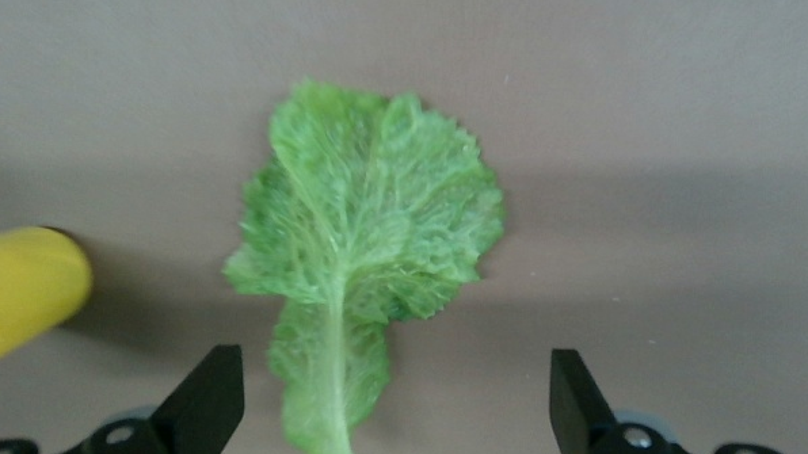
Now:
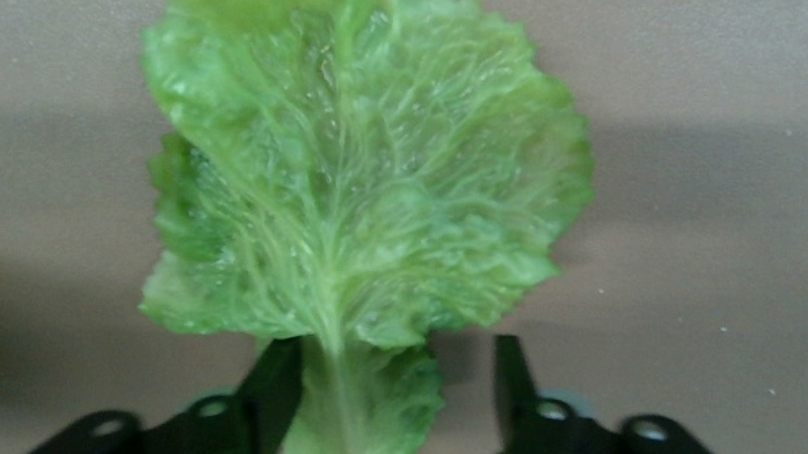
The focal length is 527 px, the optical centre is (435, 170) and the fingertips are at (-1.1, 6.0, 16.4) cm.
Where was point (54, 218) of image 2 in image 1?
[177, 223]
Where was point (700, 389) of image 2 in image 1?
[603, 341]
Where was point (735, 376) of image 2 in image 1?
[626, 331]
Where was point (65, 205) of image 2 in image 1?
[187, 214]
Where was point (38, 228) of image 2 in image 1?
[166, 229]
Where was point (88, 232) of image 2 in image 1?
[196, 232]
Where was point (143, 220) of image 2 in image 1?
[230, 225]
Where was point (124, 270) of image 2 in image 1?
[212, 256]
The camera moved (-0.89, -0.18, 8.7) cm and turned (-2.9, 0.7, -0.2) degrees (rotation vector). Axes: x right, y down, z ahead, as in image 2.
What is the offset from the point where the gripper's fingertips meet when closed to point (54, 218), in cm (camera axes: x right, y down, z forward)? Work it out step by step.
Match in image 1: (177, 223)
Lens distortion: small
Corrected for the turn = (177, 223) rotated by (2.9, -0.7, 0.2) degrees = (170, 195)
Shift in x = 170 − 54 = 116 px
Pixels from centre = 170 − 435 = -265 px
Depth = (focal length × move right − pixels from centre × move ahead) ÷ shift = (527 × (-0.89) − (-265) × 8.7) ÷ 116 = (-469.03 − (-2305.5)) ÷ 116 = 1836.47 ÷ 116 = 15.8 cm
Right of the camera ≈ -11.6 cm
Down from the camera ≈ 1.5 cm
Offset = (right, down, depth) − fingertips = (-11.6, 1.5, 15.8) − (-1.1, 6.0, 16.4) = (-10.5, -4.5, -0.6) cm
Between the fingers? no
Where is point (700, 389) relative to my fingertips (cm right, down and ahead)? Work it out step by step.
Match in image 1: (603, 341)
Lens distortion: small
Corrected for the turn = (603, 341) rotated by (2.9, -0.7, 0.2) degrees = (593, 312)
Shift in x = 593 − 700 = -107 px
Pixels from centre = 593 − 435 = 158 px
Depth = (focal length × move right − pixels from centre × move ahead) ÷ shift = (527 × (-0.89) − 158 × 8.7) ÷ (-107) = (-469.03 − 1374.6) ÷ (-107) = -1843.63 ÷ (-107) = 17.2 cm
Right of the camera ≈ 8.7 cm
Down from the camera ≈ 7.3 cm
Offset = (right, down, depth) − fingertips = (8.7, 7.3, 17.2) − (-1.1, 6.0, 16.4) = (9.8, 1.3, 0.8) cm
Between the fingers? no
